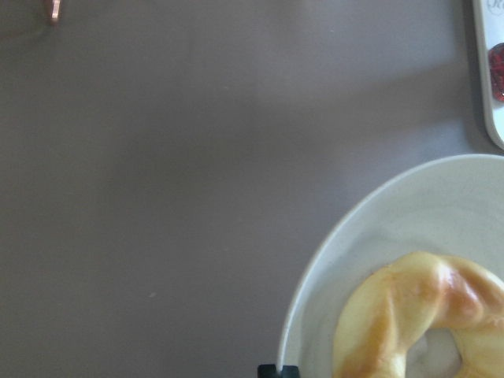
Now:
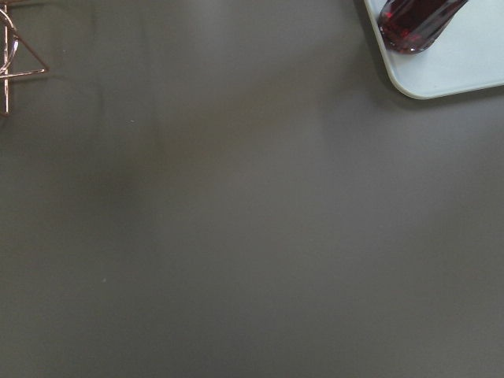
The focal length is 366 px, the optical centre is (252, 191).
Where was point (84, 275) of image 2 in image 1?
out of view
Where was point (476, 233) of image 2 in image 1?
hidden
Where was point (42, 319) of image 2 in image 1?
out of view
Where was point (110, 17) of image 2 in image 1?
out of view
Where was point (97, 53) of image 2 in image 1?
out of view
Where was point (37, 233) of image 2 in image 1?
out of view
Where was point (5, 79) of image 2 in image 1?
out of view
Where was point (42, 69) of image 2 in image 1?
out of view
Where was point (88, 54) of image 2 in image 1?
out of view
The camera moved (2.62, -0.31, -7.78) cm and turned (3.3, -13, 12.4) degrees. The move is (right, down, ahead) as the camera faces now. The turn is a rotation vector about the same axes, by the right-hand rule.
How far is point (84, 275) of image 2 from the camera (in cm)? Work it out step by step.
Same point in image 1: out of view, so can't triangulate
Depth by eye ~ 33.7 cm
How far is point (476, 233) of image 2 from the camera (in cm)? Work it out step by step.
Same point in image 1: hidden, so can't triangulate
Depth by eye ~ 36.3 cm
